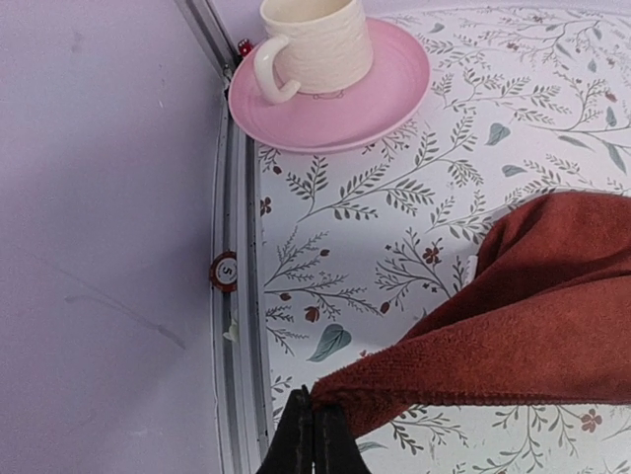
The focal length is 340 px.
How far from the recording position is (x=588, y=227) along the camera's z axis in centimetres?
19.0

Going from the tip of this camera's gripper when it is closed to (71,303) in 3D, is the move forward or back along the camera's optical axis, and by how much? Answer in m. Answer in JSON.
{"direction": "forward", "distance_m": 0.058}

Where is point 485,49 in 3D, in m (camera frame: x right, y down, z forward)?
(0.191, -0.201, 0.301)

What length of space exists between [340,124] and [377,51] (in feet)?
0.346

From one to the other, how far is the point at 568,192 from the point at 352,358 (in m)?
0.222

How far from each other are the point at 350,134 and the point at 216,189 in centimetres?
16.1

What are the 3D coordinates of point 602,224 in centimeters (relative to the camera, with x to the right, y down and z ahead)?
(21.7, -0.6, 18.6)

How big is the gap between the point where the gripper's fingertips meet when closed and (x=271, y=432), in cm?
15.8

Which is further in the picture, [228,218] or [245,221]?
[228,218]

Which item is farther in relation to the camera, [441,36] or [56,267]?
[441,36]

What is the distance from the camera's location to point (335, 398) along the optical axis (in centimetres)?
8.3

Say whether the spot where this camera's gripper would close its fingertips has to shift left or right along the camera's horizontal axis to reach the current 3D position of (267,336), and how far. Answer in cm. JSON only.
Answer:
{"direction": "left", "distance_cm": 3.3}

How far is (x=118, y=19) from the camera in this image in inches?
8.14

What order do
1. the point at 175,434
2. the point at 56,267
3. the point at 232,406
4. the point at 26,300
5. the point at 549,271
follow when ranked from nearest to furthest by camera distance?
the point at 26,300 < the point at 56,267 < the point at 549,271 < the point at 175,434 < the point at 232,406

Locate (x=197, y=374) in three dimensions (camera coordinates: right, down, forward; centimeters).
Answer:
(-9.8, 12.2, 25.9)

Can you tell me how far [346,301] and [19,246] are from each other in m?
0.208

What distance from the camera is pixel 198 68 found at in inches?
13.77

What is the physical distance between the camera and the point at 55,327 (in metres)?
0.136

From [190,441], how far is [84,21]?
0.327 metres

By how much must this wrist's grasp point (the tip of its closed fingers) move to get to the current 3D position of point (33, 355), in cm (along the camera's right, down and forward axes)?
(-13.6, 0.8, 2.3)

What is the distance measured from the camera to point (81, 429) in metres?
0.132

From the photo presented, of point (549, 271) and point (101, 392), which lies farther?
point (549, 271)

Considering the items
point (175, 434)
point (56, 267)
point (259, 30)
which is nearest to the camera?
point (56, 267)

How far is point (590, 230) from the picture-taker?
188 mm

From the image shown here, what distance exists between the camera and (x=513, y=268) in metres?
0.193

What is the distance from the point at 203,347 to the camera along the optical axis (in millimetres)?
278

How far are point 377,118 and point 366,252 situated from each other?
12.2cm
